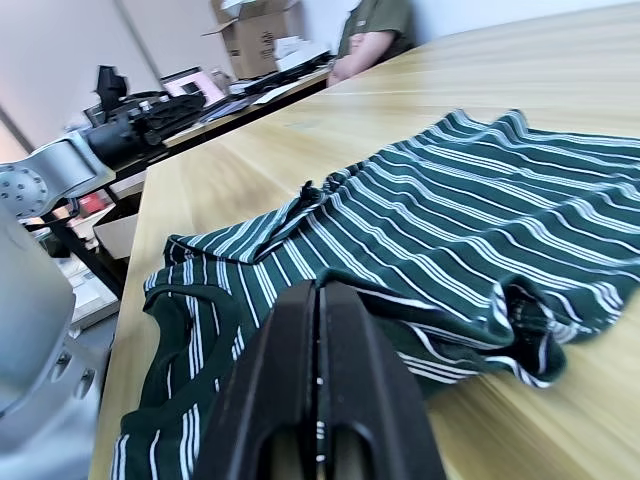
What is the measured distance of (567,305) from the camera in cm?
15.4

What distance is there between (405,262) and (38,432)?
266mm

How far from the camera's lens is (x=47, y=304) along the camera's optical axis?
0.196m

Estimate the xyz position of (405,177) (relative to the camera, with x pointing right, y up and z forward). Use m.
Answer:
(0.087, 0.084, 0.310)

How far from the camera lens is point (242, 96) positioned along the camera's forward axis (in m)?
1.377

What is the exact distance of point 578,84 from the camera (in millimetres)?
351

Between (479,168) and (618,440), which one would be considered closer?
(618,440)

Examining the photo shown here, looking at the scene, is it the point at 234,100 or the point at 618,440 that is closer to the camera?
the point at 618,440

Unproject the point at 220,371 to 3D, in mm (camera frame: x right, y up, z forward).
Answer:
(-63, -71, 192)

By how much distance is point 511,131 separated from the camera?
0.996 ft

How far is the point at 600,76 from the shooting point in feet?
1.138

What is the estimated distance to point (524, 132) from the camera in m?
0.299

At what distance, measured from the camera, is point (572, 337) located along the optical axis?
0.484ft

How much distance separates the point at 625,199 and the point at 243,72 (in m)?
1.585

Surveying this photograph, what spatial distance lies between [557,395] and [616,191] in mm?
153

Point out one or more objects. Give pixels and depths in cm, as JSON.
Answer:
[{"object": "open brown cardboard box", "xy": [263, 45], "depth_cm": 135.7}]

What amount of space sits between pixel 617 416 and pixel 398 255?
0.456 feet

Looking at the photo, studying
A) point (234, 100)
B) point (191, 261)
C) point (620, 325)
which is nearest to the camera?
point (620, 325)
